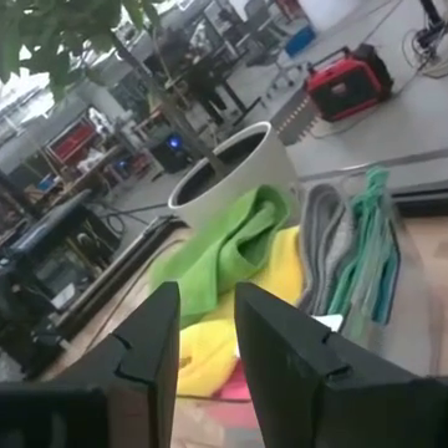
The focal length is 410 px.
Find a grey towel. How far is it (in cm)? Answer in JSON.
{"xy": [329, 218], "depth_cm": 24.4}
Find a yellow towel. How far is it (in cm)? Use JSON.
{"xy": [209, 336], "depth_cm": 25.2}
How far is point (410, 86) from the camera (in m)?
2.913
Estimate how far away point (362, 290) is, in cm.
21.3
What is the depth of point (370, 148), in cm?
263.4
